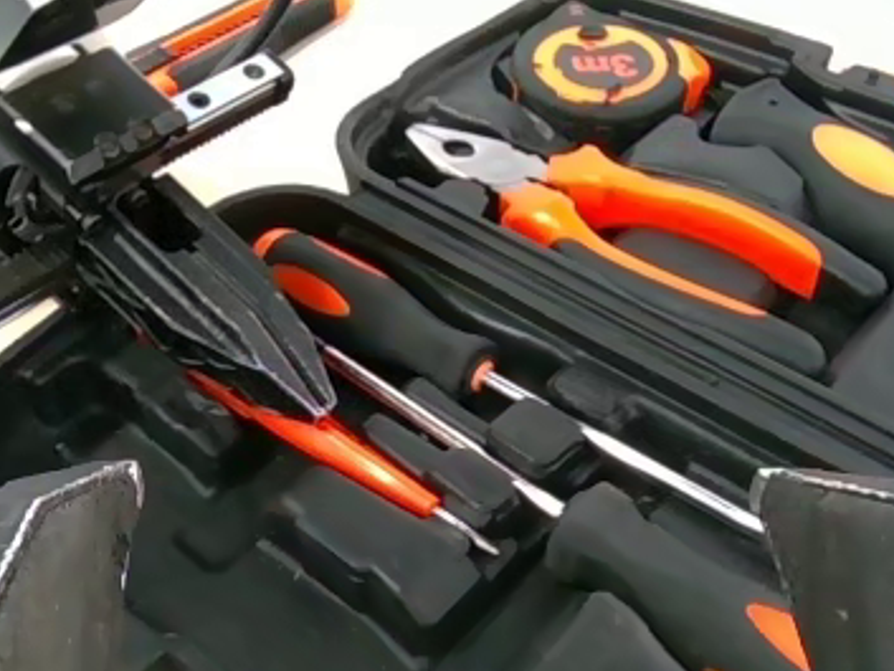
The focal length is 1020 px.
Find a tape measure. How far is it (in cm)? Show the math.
Pixel: (593, 72)
Endpoints: (515, 48), (684, 111)
Size in pixels = √((684 - 515)² + (111 - 48)²) = 180 px
Real size ≈ 6.2 cm
Depth = focal length · real size / size in pixels = 1020 · 6.2 / 180 = 35.1 cm
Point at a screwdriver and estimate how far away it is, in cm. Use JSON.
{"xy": [353, 305], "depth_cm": 27.7}
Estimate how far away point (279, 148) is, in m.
0.367
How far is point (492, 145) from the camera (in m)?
0.317
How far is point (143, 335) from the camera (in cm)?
27.6
